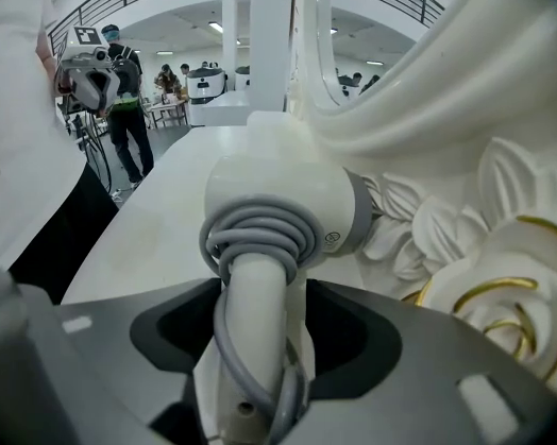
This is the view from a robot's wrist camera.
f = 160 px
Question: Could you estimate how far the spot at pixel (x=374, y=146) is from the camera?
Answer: around 9.4 centimeters

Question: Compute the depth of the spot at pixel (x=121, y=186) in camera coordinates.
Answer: around 138.7 centimeters

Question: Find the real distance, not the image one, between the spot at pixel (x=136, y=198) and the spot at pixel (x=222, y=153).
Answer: around 28.3 centimeters

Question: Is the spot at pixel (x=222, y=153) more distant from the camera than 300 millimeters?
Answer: yes

